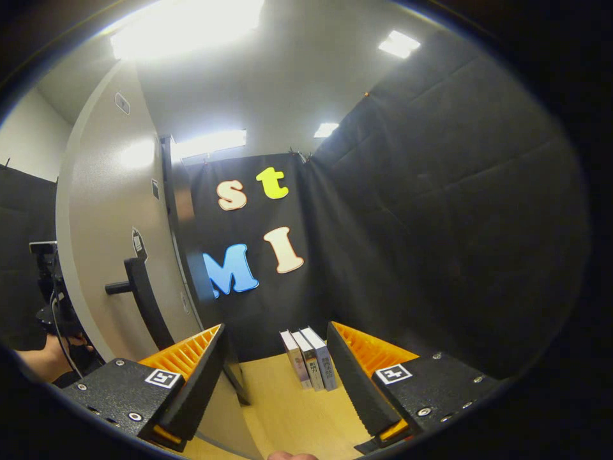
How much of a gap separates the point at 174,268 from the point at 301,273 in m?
0.822

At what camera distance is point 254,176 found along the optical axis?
1.400 m

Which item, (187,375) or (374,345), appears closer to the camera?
(187,375)

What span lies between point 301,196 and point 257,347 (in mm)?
1105

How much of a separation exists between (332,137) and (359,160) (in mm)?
327

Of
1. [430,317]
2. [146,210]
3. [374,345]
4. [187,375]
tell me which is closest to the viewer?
[187,375]

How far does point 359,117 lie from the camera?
3.113ft

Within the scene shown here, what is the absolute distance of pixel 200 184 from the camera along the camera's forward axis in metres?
1.216

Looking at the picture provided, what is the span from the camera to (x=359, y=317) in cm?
96.7

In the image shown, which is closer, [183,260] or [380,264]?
[183,260]

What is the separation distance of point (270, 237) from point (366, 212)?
0.557 m

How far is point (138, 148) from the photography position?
0.722ft

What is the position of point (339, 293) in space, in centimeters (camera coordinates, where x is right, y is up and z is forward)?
(19.1, -39.3, 106.6)

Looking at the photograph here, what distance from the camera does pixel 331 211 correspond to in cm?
122.4

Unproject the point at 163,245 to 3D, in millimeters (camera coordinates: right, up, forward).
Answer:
(-262, -31, 308)

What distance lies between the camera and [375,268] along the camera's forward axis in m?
0.957

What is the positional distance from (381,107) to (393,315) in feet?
3.812

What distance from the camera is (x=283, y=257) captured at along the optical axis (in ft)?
3.674

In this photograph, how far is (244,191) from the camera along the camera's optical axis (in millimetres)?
1293

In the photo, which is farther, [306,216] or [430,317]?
[306,216]

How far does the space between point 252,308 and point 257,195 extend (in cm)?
81.4

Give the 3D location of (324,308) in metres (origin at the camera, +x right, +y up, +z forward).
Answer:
(0.114, -0.490, 1.055)

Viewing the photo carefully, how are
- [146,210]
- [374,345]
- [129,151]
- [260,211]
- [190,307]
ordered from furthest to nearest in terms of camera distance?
[260,211]
[190,307]
[146,210]
[129,151]
[374,345]
